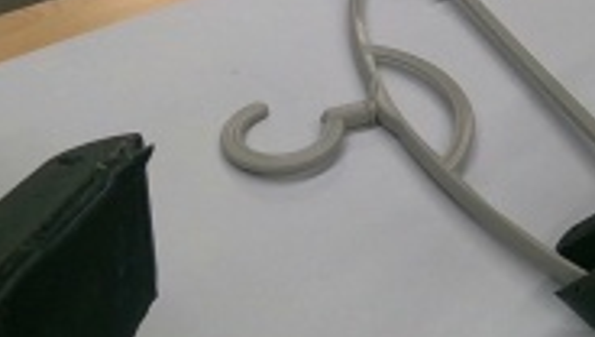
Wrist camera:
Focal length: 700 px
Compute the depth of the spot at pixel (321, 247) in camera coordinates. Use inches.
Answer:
The spot at pixel (321, 247) sits about 12.5 in away.
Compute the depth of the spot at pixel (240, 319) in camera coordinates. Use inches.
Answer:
The spot at pixel (240, 319) sits about 11.5 in away.
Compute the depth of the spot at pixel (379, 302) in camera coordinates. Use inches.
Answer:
The spot at pixel (379, 302) sits about 11.6 in away.
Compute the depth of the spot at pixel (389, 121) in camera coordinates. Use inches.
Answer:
The spot at pixel (389, 121) sits about 14.6 in away.
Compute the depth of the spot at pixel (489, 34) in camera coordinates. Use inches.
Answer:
The spot at pixel (489, 34) sits about 17.0 in away.
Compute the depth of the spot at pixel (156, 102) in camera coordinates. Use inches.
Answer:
The spot at pixel (156, 102) sits about 15.8 in away.
